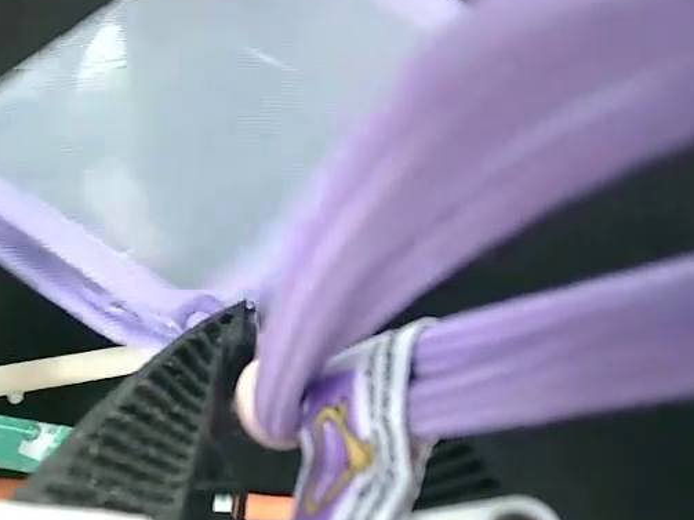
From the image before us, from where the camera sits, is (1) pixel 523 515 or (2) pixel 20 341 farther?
(2) pixel 20 341

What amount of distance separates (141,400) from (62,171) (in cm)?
18.3

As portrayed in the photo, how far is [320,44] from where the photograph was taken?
29.3 cm

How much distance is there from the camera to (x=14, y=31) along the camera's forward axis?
28.3cm

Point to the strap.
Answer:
[547,93]

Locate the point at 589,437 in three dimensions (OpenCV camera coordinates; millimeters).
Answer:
(111, 81, 296)

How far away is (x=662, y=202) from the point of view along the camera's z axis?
0.317 m

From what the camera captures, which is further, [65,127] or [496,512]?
[65,127]

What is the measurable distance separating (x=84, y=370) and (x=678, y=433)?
269 millimetres

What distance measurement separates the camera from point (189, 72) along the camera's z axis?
0.279 m

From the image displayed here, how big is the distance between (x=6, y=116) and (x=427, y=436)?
237 mm

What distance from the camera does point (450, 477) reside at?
8.7cm

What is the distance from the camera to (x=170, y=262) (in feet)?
0.825

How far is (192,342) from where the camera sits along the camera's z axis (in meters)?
0.115

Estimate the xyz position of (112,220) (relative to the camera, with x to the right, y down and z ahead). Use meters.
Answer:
(-0.095, -0.016, 0.250)

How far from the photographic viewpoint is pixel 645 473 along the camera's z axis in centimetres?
29.7

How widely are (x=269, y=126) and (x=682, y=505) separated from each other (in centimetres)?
25.5
